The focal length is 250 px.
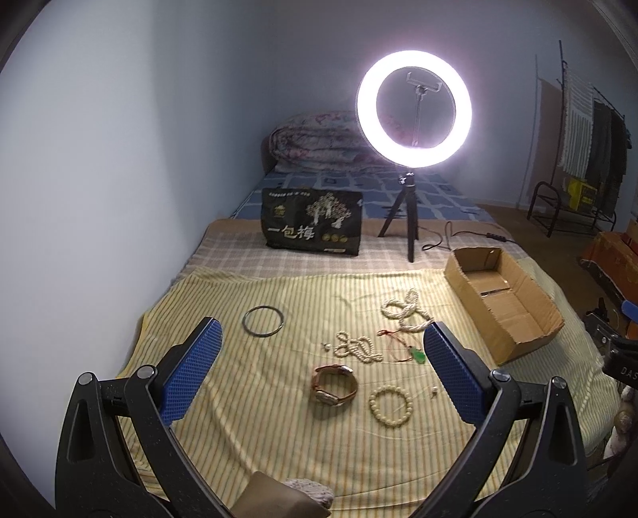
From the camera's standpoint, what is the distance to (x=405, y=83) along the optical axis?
1.279 feet

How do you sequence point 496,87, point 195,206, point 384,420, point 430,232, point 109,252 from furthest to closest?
point 496,87, point 430,232, point 195,206, point 109,252, point 384,420

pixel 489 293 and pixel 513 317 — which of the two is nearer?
pixel 513 317

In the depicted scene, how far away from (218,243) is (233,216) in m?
0.23

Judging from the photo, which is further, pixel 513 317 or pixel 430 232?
pixel 430 232

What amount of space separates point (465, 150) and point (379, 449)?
2.00 meters

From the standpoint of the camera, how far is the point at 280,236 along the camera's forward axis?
22.62 inches

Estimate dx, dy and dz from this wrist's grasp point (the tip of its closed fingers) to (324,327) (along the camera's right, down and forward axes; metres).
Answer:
(0.008, 0.089, 0.262)

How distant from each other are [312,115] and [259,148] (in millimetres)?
315

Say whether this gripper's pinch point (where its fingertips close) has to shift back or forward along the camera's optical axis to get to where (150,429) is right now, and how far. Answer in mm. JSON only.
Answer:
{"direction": "back", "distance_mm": 90}

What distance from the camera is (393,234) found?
0.66 m

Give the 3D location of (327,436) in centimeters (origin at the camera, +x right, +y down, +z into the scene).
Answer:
(0.9, 22.7, 24.0)

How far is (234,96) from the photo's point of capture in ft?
2.45

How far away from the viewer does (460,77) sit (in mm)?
357

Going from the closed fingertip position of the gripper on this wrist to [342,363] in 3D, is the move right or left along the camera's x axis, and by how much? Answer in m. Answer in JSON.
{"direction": "right", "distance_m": 0.033}

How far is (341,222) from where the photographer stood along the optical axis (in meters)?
0.54

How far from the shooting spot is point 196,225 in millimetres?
598

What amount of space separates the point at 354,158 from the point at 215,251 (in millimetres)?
904

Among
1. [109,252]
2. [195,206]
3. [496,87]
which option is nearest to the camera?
[109,252]

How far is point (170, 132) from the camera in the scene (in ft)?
1.39

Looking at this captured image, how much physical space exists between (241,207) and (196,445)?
0.81 meters

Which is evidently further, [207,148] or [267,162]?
[267,162]

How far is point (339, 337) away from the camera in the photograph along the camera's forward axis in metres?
0.37

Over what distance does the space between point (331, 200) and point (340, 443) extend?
18.11 inches

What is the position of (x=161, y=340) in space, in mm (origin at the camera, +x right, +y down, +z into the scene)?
(-274, 154, 341)

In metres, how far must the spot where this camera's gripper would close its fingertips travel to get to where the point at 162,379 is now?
0.09

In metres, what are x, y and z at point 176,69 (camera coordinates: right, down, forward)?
(-0.335, -0.429, 0.381)
